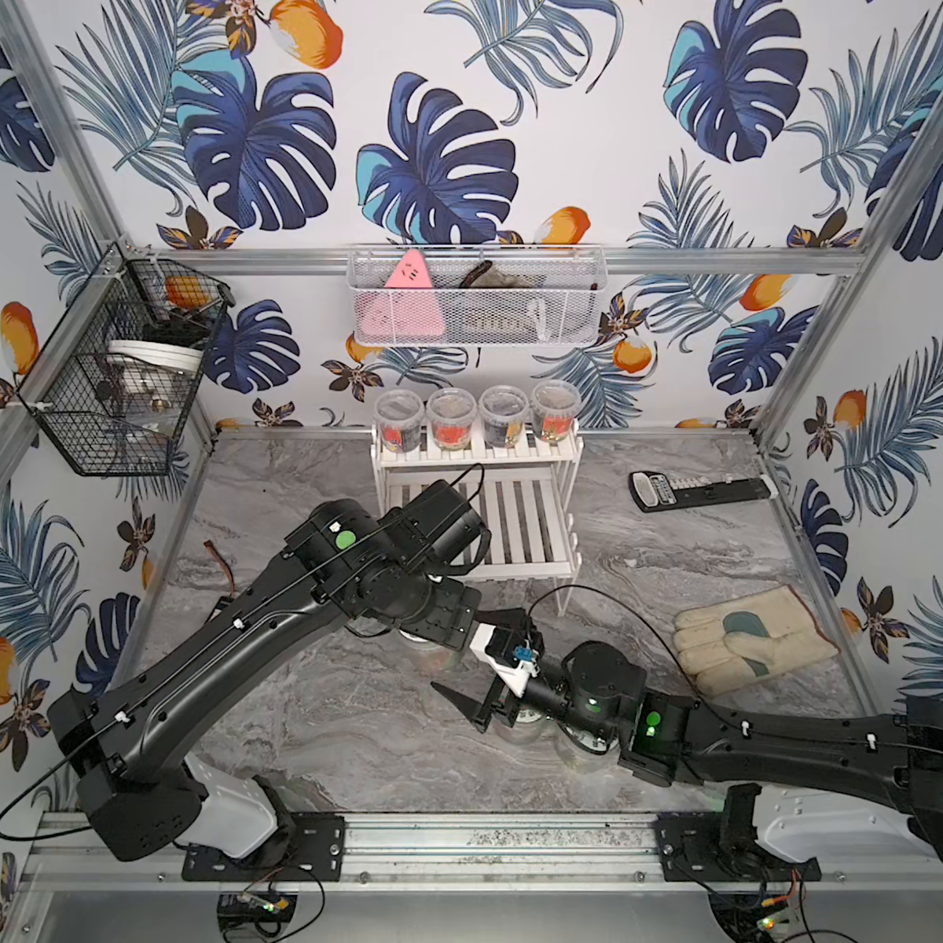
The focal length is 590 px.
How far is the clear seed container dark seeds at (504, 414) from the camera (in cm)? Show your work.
Actual size ≈ 9.0 cm
Edges: (504, 382), (504, 446)
Size in the image = 446 - 382 = 64 px
Distance from the camera = focal length × actual size / size in the image = 590 × 9.0 / 64 = 83.0 cm
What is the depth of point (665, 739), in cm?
58.2
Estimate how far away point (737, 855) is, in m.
0.66
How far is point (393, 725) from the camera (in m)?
0.87
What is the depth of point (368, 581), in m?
0.43
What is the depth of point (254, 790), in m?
0.64
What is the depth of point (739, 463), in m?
1.19
